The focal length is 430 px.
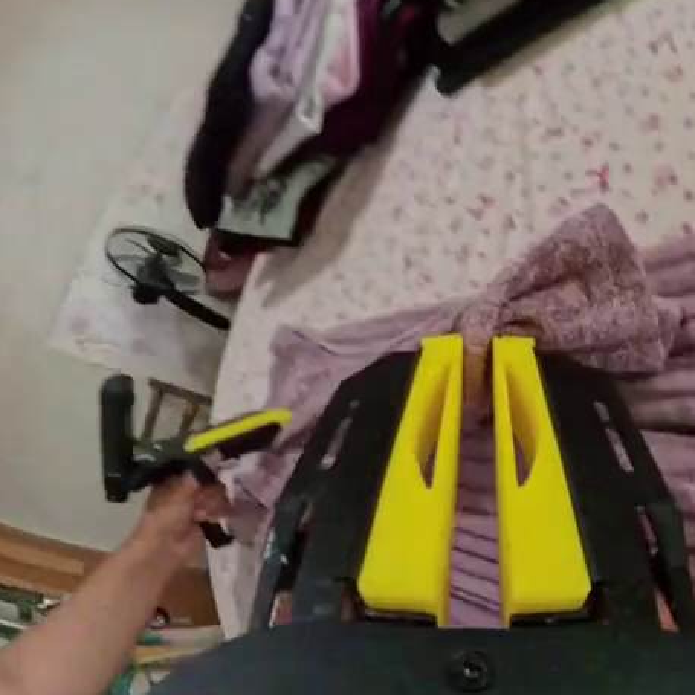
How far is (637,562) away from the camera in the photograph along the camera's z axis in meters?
0.052

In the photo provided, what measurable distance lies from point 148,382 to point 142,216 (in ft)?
2.265

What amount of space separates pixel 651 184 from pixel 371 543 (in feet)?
0.743

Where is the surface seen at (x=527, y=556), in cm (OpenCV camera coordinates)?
(2.7, 3.4, 5.9)

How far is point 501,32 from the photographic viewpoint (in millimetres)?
342

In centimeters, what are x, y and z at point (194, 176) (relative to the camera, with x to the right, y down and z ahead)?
(-22.6, -23.5, 57.6)

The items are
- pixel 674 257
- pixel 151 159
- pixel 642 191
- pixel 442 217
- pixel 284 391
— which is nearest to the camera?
pixel 674 257

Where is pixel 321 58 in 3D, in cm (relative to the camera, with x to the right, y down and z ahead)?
(-5.4, -37.0, 49.3)

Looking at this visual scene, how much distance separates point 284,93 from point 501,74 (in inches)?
9.82

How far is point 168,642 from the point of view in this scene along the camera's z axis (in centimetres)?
75.6

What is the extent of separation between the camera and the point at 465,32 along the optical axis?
0.354 m

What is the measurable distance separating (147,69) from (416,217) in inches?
81.44

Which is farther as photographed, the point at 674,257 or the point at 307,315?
the point at 307,315

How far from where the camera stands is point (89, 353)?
1.630 meters

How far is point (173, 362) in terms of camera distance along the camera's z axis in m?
1.792

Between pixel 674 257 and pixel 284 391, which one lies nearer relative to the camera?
pixel 674 257

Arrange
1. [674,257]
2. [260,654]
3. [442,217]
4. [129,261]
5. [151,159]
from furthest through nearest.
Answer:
[151,159]
[129,261]
[442,217]
[674,257]
[260,654]

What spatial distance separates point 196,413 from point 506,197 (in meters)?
1.754

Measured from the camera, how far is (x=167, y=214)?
1802 millimetres

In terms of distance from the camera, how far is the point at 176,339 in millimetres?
1798

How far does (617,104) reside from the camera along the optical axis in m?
0.216

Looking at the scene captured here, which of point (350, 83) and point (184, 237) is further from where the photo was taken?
point (184, 237)
